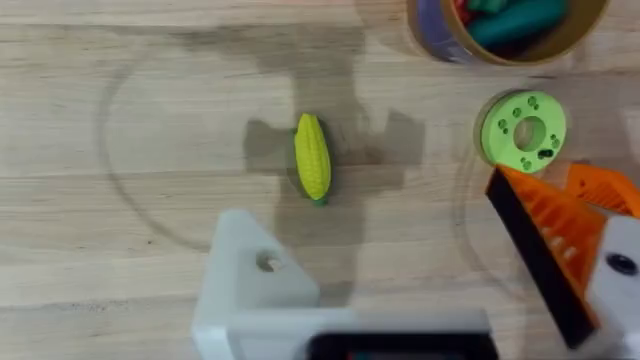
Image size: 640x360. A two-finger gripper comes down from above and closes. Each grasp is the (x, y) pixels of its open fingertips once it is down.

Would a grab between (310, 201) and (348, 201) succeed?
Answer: No

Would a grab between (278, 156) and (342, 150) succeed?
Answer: Yes

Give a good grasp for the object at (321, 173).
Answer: [[285, 158], [335, 155]]

